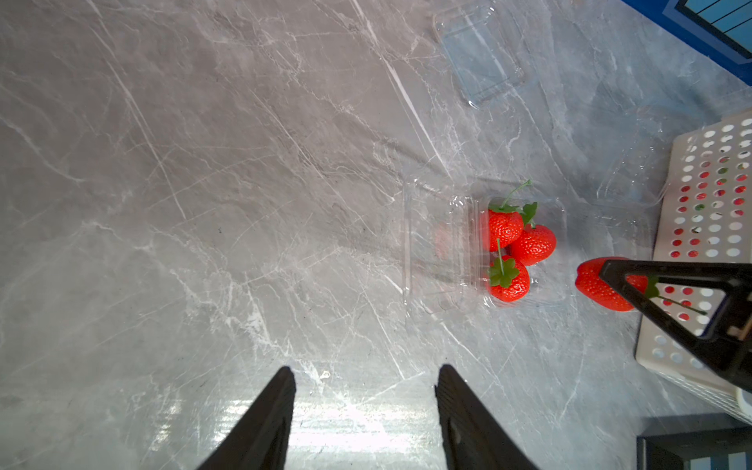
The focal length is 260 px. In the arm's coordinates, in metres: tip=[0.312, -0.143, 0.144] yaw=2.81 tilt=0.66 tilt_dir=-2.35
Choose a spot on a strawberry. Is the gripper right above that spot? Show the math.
Strawberry: at (534, 245)
Going straight down, the gripper lands at: (319, 315)
Error right in the picture: about 0.199 m
Error up in the picture: about 0.056 m
Picture right, in the arm's axes = (cos(yaw), sin(yaw)) = (cos(2.81), sin(2.81)) = (-0.946, 0.326)
Picture up, in the arm's axes = (-sin(yaw), cos(yaw)) = (-0.326, -0.946)
Move = error right * picture right + error up * picture up = 0.199 * (-0.946, 0.326) + 0.056 * (-0.326, -0.946) = (-0.207, 0.012) m
Goal = tip + move = (0.312, -0.143) + (-0.207, 0.012) = (0.105, -0.131) m
Distance to move = sqrt((-0.207)^2 + 0.012^2) = 0.207 m
Lined up (within 0.02 m)? 0.207 >= 0.02, so no
